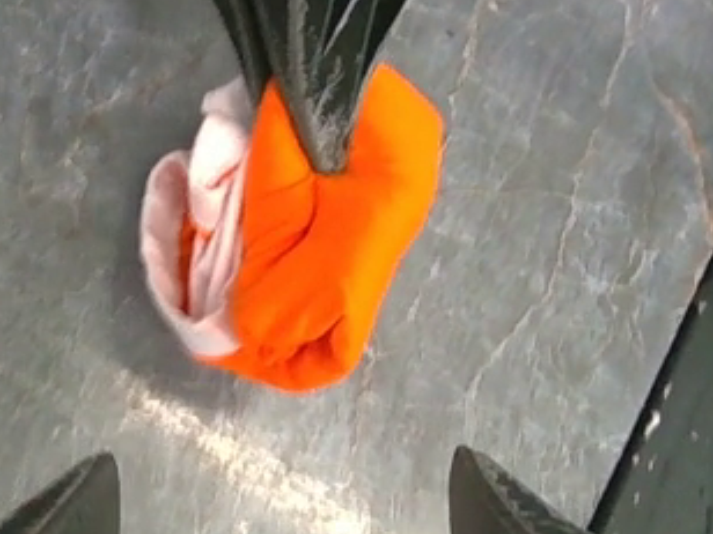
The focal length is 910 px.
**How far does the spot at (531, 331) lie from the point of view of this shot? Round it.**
Around 38 cm.

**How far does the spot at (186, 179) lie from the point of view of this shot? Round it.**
Around 31 cm.

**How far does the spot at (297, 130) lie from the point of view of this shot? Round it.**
Around 27 cm.

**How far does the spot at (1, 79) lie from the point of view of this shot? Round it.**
Around 32 cm.

